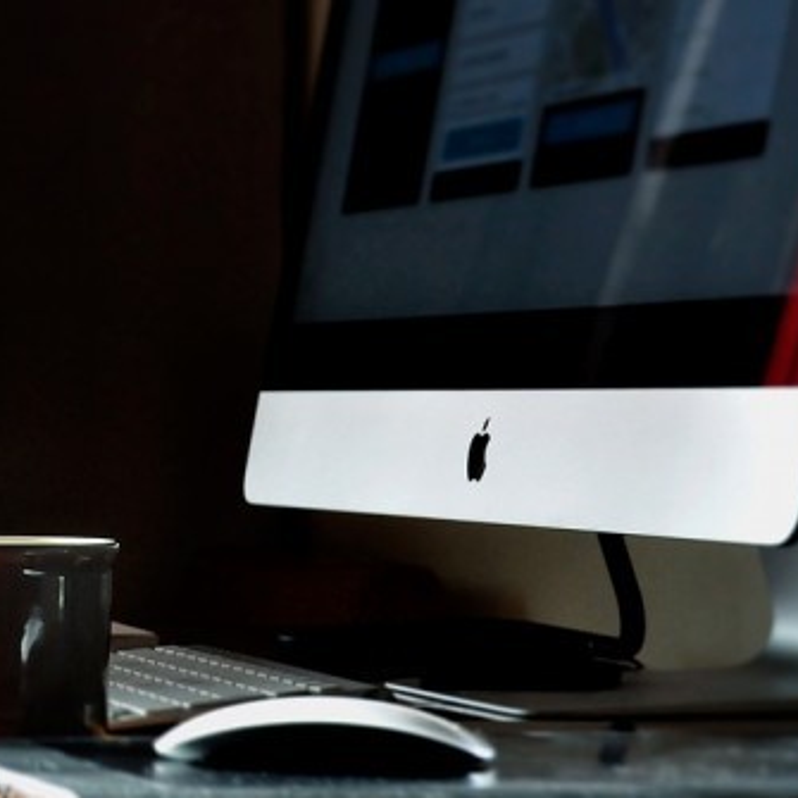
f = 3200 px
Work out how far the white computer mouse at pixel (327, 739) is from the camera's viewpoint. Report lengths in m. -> Around 1.20 m.
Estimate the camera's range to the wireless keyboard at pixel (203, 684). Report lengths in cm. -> Around 145 cm.
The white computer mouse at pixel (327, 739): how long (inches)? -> Around 5 in.
